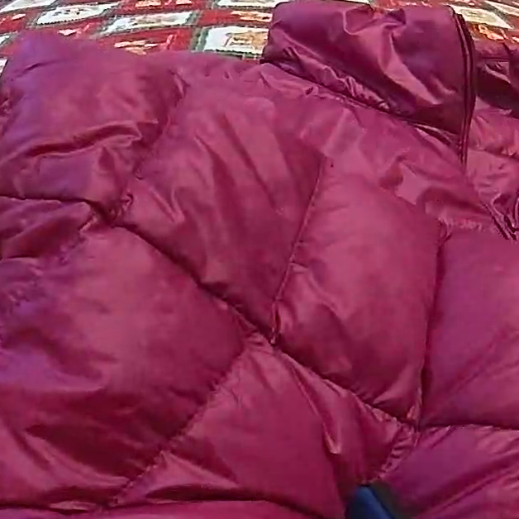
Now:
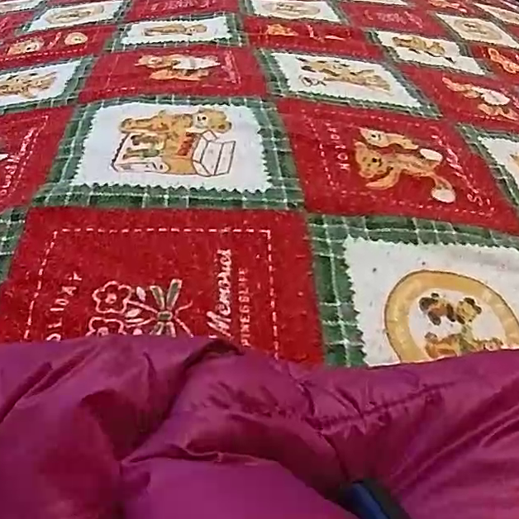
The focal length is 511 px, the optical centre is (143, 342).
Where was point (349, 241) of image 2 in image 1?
hidden
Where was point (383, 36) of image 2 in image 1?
hidden
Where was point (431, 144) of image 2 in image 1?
hidden
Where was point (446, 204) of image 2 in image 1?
hidden
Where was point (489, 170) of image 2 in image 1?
hidden
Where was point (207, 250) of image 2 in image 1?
hidden
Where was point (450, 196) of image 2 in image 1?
hidden
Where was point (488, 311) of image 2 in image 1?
hidden
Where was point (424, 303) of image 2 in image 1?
hidden
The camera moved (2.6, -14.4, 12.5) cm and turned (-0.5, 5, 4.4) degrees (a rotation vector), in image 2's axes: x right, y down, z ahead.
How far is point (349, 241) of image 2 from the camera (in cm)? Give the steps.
In image 1: hidden, so can't triangulate
Estimated depth ≈ 15.6 cm
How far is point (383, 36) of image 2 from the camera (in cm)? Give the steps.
In image 1: hidden, so can't triangulate
Estimated depth ≈ 31.3 cm
